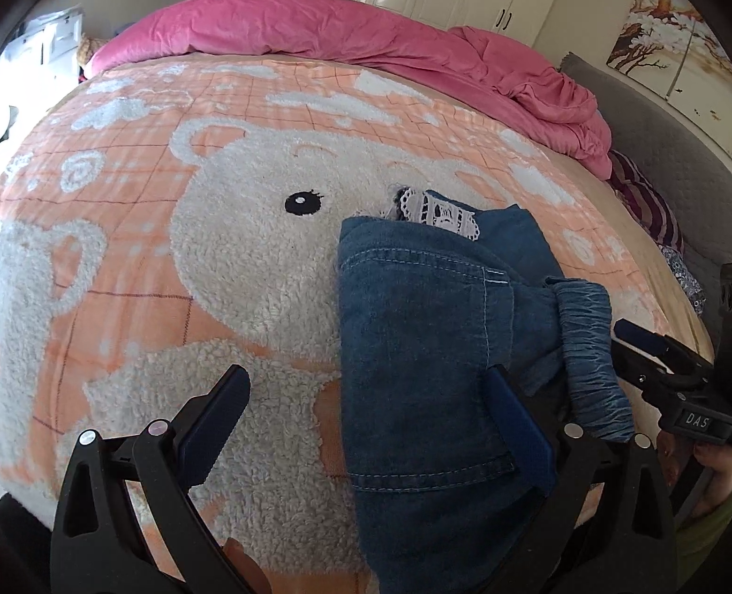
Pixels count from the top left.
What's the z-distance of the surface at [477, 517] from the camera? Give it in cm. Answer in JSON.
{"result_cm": 7.9}
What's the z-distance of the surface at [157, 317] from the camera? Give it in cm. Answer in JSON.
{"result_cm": 11.6}
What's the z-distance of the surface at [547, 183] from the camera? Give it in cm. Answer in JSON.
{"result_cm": 37.4}
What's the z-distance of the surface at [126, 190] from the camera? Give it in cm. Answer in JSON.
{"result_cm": 15.4}
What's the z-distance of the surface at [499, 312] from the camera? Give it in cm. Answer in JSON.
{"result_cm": 11.7}
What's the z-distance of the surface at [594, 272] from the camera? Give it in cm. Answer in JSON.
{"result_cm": 27.2}
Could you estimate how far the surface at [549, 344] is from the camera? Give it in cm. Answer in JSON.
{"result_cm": 11.2}
